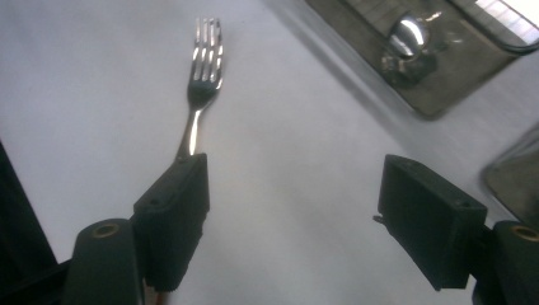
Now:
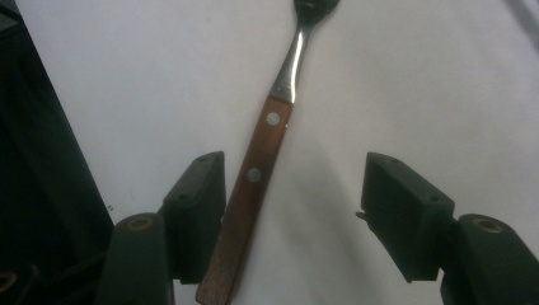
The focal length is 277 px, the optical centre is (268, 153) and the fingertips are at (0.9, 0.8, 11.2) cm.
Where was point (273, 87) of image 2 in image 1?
[180, 149]
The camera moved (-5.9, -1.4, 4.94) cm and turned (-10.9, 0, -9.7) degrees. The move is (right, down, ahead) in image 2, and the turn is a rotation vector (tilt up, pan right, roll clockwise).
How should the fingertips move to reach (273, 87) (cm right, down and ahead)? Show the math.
In image 1: (180, 149)
Lens distortion: small
Without the rotation = (180, 149) rotated by (10.9, 0, 9.7) degrees = (184, 80)
Shift in x = 184 - 273 = -89 px
Pixels from centre = 184 - 268 = -84 px
Depth = (focal length * move right - pixels from centre * move ahead) / shift = (277 * (-5.9) - (-84) * 4.94) / (-89) = (-1634.3 - (-414.96)) / (-89) = -1219.34 / (-89) = 13.7 cm
Right of the camera = (x - centre x) * depth / focal length = (273 - 268) * 13.7 / 277 = 0.2 cm
Down from the camera = (y - centre y) * depth / focal length = (87 - 153) * 13.7 / 277 = -3.3 cm
Offset = (right, down, depth) - fingertips = (0.2, -3.3, 13.7) - (0.9, 0.8, 11.2) = (-0.7, -4.1, 2.5) cm
Between the fingers? no
